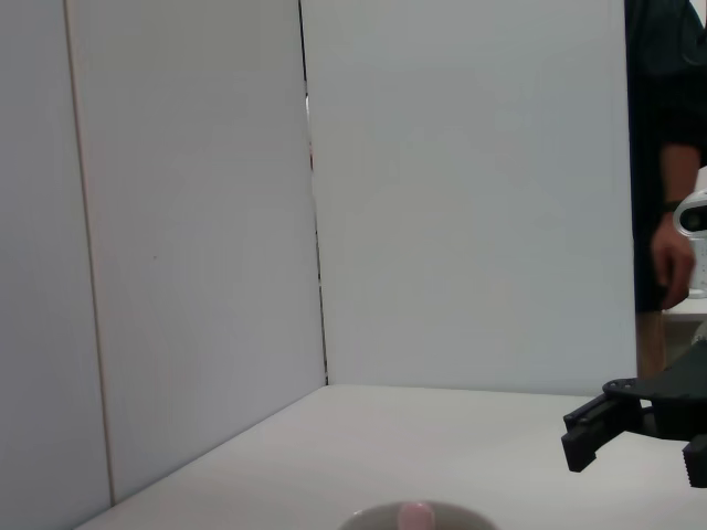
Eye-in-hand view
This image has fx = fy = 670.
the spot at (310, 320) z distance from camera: 92 centimetres.
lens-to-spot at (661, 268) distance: 87 centimetres.
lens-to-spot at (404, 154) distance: 89 centimetres.
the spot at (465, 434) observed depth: 71 centimetres.
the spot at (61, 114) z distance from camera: 55 centimetres.
